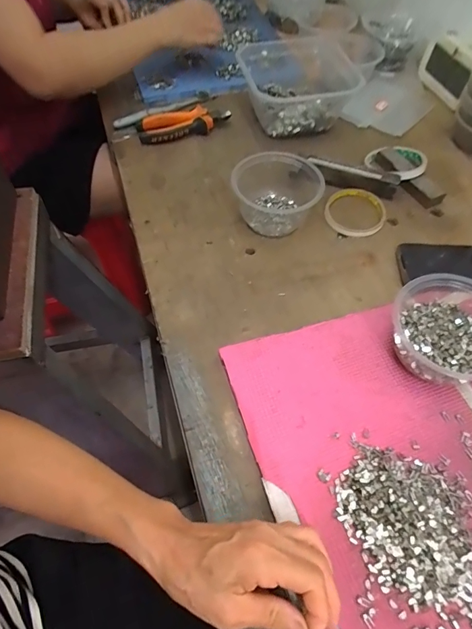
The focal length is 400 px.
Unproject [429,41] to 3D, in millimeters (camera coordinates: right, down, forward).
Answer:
(341, -482, 724)

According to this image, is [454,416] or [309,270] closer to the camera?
[454,416]

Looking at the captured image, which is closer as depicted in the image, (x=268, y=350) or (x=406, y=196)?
(x=268, y=350)

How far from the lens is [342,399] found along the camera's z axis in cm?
40.0

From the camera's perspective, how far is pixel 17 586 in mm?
383

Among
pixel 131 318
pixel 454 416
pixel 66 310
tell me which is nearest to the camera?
pixel 454 416

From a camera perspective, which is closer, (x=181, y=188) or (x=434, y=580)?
(x=434, y=580)

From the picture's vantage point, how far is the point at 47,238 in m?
0.658

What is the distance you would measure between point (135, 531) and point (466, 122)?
718mm

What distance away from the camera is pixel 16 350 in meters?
0.478

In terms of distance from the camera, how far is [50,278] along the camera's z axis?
697 mm

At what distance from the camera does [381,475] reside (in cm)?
35.2

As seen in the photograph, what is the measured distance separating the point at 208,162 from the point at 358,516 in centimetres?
51.5

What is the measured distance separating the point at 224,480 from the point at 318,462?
0.089 meters

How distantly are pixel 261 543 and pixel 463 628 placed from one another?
0.177m

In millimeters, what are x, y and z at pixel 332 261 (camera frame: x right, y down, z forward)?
(124, -68, 515)

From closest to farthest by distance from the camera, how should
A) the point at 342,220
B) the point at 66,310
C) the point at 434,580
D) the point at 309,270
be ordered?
the point at 434,580 < the point at 309,270 < the point at 342,220 < the point at 66,310

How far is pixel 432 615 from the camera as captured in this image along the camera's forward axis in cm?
30.0

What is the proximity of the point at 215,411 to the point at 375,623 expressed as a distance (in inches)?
8.44

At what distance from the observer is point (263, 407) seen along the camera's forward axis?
39.5 centimetres

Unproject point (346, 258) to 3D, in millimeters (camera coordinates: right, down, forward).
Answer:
(142, -71, 518)

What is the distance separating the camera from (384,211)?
55.9 centimetres

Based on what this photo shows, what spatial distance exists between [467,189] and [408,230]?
0.392ft
